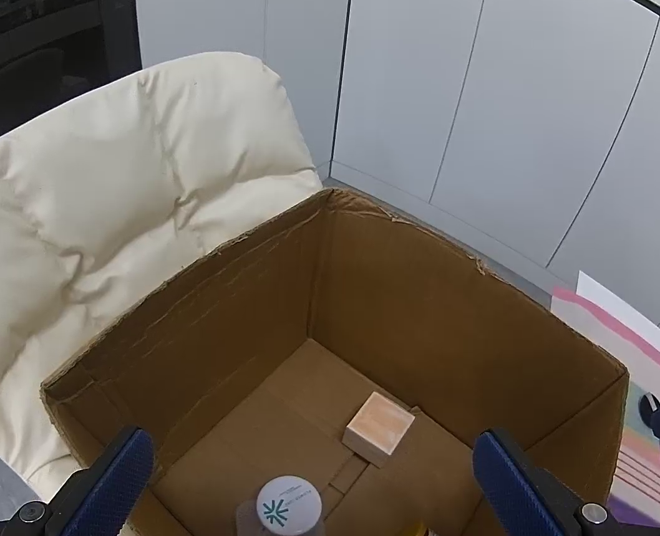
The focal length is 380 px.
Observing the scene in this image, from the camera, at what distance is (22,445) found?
0.21m

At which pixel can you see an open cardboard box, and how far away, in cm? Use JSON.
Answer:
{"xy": [440, 299], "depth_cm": 31.5}

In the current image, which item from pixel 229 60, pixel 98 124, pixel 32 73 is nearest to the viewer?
pixel 98 124

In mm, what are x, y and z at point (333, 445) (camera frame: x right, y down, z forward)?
(5, 184, 371)

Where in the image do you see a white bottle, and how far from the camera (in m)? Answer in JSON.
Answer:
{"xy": [287, 514], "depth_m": 0.272}

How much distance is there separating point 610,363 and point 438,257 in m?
0.16

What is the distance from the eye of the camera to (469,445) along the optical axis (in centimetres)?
38.1

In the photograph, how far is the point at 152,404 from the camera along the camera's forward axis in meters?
0.27

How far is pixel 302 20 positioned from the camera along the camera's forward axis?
3.106ft

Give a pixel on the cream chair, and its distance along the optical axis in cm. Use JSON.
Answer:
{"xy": [78, 249], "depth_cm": 31.2}

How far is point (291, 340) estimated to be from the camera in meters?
0.43

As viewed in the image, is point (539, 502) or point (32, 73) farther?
point (32, 73)

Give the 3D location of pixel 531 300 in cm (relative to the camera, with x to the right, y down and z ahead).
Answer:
(15.2, 2.0, 26.1)

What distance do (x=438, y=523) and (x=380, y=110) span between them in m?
1.22

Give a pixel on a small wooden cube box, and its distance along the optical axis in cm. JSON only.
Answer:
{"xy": [378, 427], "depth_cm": 34.1}

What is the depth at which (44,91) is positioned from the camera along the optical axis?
0.51 m

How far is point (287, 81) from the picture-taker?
1050 millimetres

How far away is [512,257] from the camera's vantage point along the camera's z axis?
122.5cm

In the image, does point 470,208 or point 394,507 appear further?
point 470,208

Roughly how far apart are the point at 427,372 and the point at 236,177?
30.5cm

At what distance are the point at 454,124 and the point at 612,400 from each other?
105.6 centimetres
